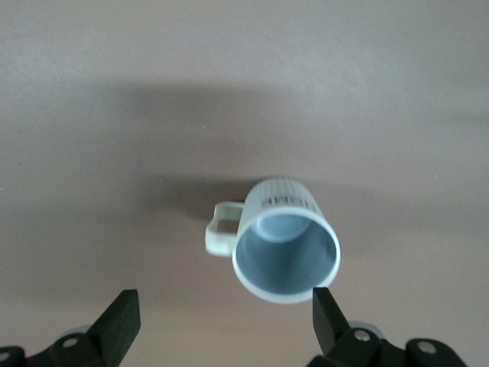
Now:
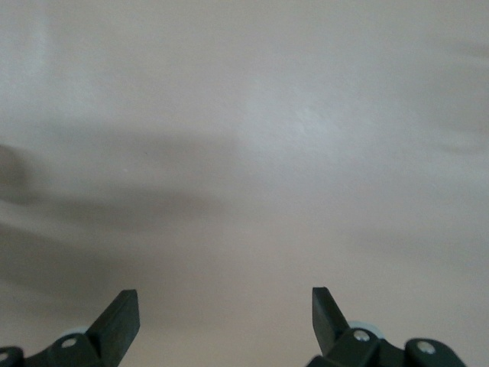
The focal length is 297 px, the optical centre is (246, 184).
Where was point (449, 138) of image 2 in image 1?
[455, 103]
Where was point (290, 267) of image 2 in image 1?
[234, 296]
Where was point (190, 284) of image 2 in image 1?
hidden
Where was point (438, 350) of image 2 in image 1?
on the gripper
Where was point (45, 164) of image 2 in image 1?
out of view
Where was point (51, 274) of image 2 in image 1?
out of view
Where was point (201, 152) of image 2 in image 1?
[87, 158]
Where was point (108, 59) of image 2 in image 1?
out of view
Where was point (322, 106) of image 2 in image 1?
[244, 74]
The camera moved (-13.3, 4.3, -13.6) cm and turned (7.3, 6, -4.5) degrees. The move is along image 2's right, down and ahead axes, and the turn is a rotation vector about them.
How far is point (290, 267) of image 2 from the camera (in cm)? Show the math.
In image 1: (234, 296)
Lens distortion: small
Corrected for the turn = (234, 296) rotated by (-7.3, -6, 4.5) degrees = (190, 341)
Parallax in x = 190 - 290 = -100 px
Pixels from centre = 190 - 246 = -56 px
Depth = (focal length · move right - pixels from centre · move ahead) / parallax = (297 · (-13.3) - (-56) · (-13.6)) / (-100) = (-3950.1 - 761.6) / (-100) = -4711.7 / (-100) = 47.1 cm
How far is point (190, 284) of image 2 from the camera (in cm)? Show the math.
In image 1: hidden, so can't triangulate
Depth by eye ≈ 46.8 cm
